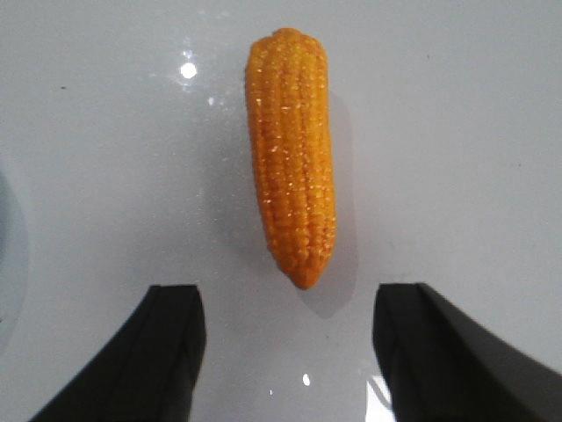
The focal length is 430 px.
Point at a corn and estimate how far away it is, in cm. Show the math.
Pixel: (287, 61)
Edges: (283, 28), (298, 285)
Apparent span = √((298 − 283)² + (285 − 28)²) = 257 px
True span ≈ 13.4 cm
Depth = focal length × true span / apparent span = 430 × 13.4 / 257 = 22.4 cm
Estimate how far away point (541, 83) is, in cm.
25.2
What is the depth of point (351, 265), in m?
0.24
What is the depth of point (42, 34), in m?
0.29
